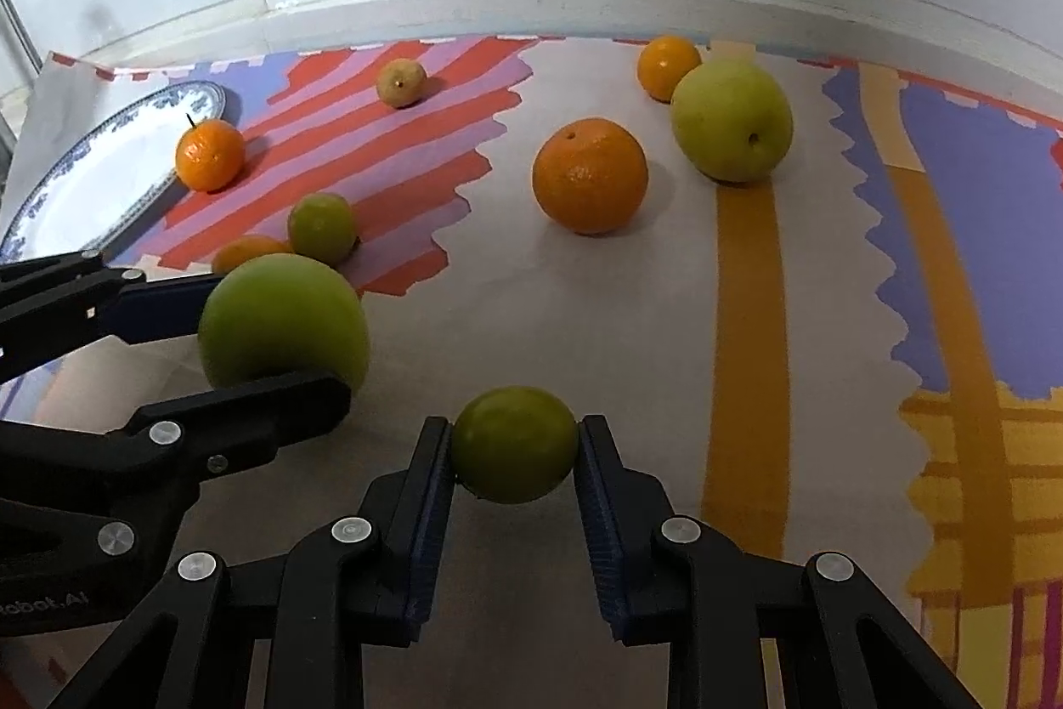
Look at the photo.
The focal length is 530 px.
1. To tow the small lime at pixel (x=513, y=440) over to the large yellow-green fruit at pixel (x=282, y=314), which way should the robot drag it, left or right?
left
2. Want the blue-and-white plate at pixel (x=116, y=172) closer to the image centre? Push it from which side, right or left?
left
3. If every pixel's y were replaced by height minus y, which side would the large yellow-green fruit at pixel (x=282, y=314) land on, right or left?
left
